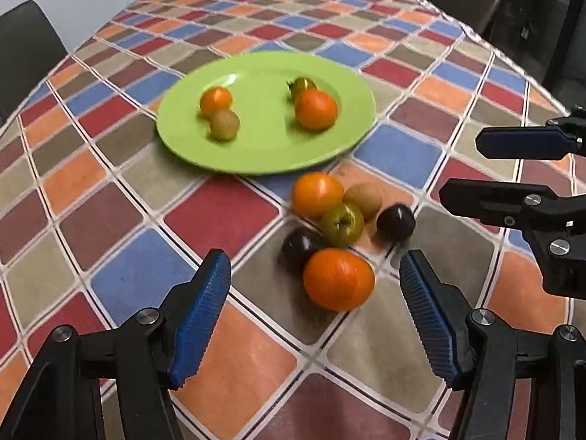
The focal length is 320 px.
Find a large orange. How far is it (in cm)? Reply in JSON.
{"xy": [339, 279], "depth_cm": 16.1}
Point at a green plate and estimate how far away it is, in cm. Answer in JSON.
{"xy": [271, 142], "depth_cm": 28.2}
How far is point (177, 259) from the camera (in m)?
0.199
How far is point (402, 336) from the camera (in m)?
0.168
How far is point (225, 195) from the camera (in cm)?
24.2
